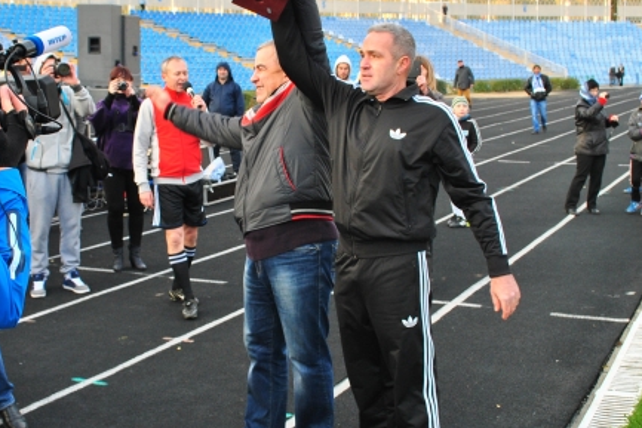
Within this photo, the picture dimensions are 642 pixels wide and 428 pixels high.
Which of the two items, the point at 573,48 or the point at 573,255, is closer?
the point at 573,255

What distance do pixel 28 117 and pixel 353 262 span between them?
1713mm

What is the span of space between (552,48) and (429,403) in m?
59.1

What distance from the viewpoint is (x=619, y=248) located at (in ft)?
35.5

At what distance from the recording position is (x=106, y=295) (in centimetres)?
851

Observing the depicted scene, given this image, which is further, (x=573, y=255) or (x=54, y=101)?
(x=573, y=255)

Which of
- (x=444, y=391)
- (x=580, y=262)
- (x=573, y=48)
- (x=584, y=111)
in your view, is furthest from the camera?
(x=573, y=48)

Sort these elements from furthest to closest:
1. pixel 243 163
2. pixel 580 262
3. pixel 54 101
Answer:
pixel 580 262 > pixel 243 163 > pixel 54 101

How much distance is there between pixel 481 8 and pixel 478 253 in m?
56.4

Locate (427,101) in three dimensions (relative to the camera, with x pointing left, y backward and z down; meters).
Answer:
(-0.48, -4.11, -0.51)

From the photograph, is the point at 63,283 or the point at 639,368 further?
the point at 63,283

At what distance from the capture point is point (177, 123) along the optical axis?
17.0ft

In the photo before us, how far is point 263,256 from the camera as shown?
4540 millimetres

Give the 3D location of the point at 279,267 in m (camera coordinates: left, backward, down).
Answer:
(0.21, -4.50, 0.27)

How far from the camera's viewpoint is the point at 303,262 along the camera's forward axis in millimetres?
4496

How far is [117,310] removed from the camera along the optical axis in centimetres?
800

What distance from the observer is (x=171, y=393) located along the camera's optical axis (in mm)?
5943

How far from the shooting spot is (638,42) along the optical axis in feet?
203

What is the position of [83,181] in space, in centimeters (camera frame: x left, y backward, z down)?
(245, -911, -34)

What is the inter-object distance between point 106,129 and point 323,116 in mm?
5735

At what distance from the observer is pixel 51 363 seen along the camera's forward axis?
655cm

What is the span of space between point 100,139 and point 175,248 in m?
2.66

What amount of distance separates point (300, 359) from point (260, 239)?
2.10ft
